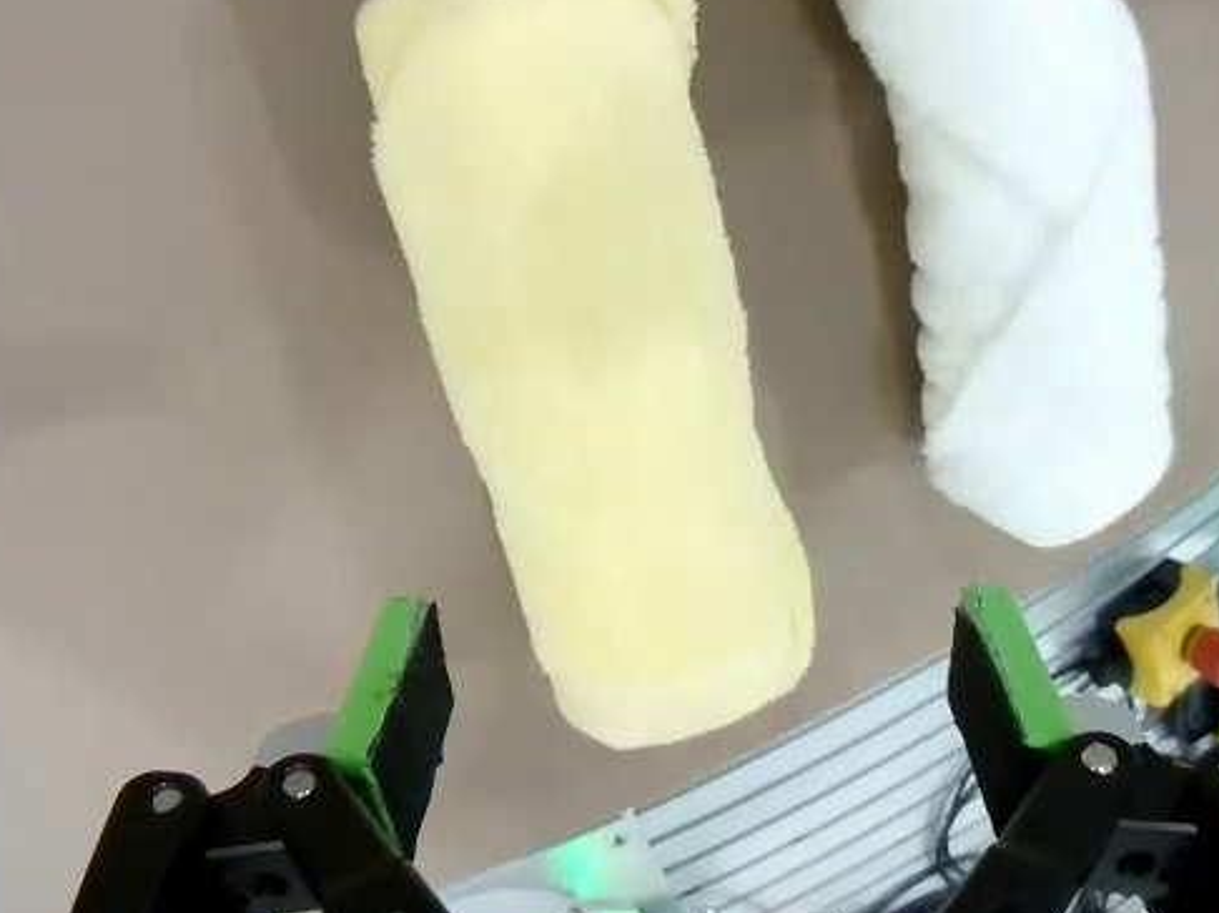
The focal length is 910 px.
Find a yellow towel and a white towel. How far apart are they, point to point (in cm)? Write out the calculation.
Yellow towel: at (575, 294), depth ≈ 19.5 cm
White towel: at (1014, 171), depth ≈ 22.7 cm
Gap in the image plane ≈ 11.6 cm
Depth gap = 22.7 - 19.5 = 3.2 cm
Distance = √(gap in the image plane² + depth gap²) = √(11.6² + 3.2²) = 12.0 cm
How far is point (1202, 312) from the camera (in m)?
0.357
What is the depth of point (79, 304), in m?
0.213
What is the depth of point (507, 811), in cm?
29.2
